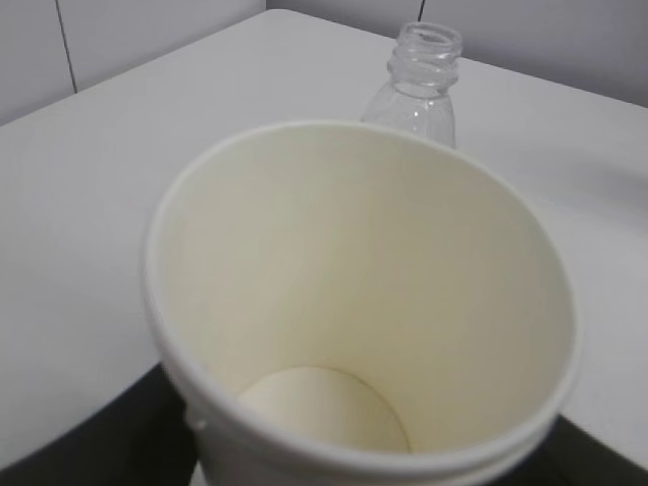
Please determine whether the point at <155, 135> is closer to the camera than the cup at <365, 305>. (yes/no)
No.
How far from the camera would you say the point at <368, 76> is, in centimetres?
In this image, the depth of the point at <368, 76> is roughly 61.2 centimetres.
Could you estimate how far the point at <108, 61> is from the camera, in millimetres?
Seen from the camera, the point at <108, 61> lies at a depth of 540 millimetres.
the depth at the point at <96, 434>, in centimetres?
In this image, the depth of the point at <96, 434> is roughly 7.1 centimetres.
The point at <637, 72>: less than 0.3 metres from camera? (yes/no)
No.
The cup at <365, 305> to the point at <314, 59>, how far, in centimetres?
Measured point to point, the cup at <365, 305> and the point at <314, 59> are 55.2 centimetres apart.
